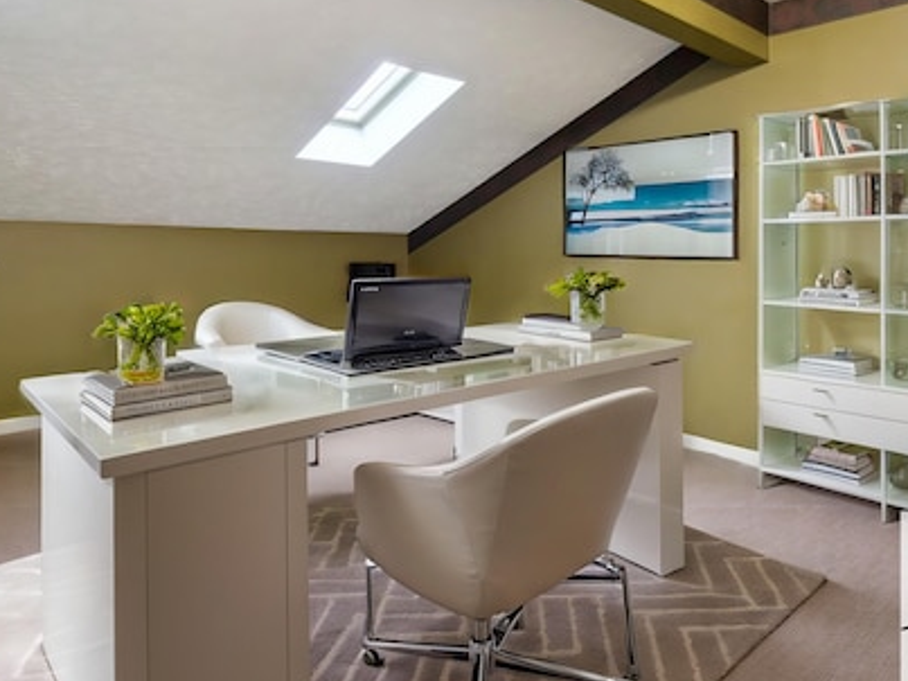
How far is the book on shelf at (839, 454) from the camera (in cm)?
317.7
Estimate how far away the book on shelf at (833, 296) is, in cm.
317.0
